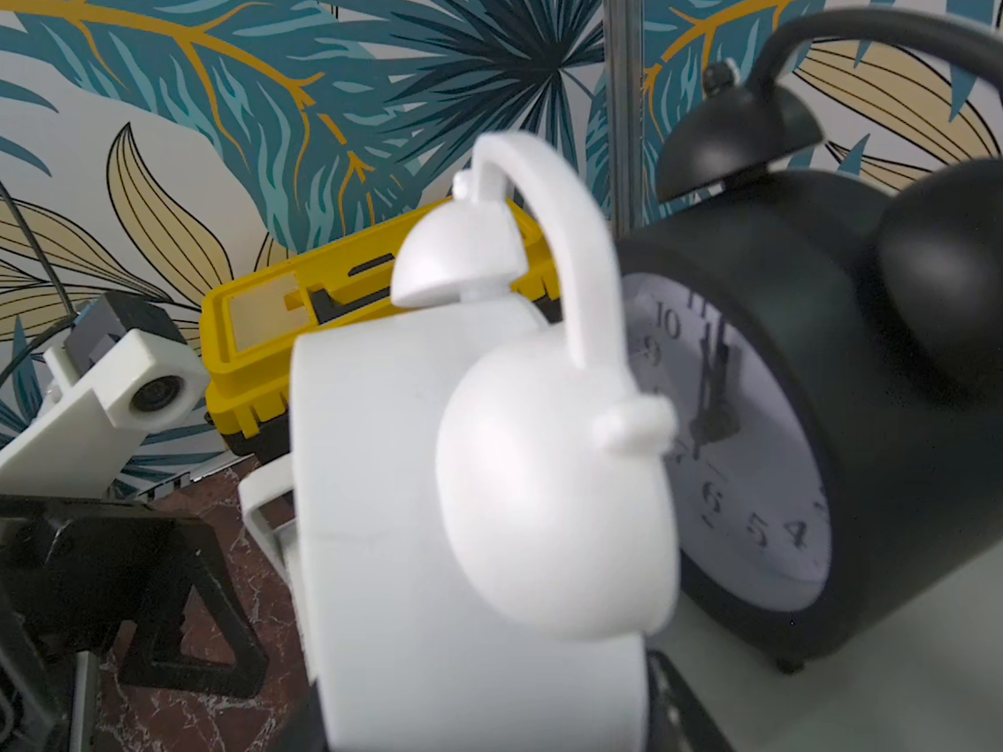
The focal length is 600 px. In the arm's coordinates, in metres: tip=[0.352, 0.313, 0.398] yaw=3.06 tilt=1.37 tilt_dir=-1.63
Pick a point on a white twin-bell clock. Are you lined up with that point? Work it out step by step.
White twin-bell clock: at (464, 598)
Spot straight below the gripper: (496, 681)
Error right in the picture: about -0.001 m
Error up in the picture: about -0.003 m
Picture right, in the arm's axes = (cos(yaw), sin(yaw)) = (cos(3.06), sin(3.06)) = (-0.997, 0.082)
Picture up, in the arm's axes = (-sin(yaw), cos(yaw)) = (-0.082, -0.997)
Move = error right * picture right + error up * picture up = -0.001 * (-0.997, 0.082) + (-0.003) * (-0.082, -0.997) = (0.001, 0.003) m
New position = tip + move = (0.352, 0.313) + (0.001, 0.003) = (0.353, 0.316) m
Length of the move = sqrt(0.001^2 + 0.003^2) = 0.003 m
Lined up (within 0.02 m)? 0.003 < 0.02, so yes
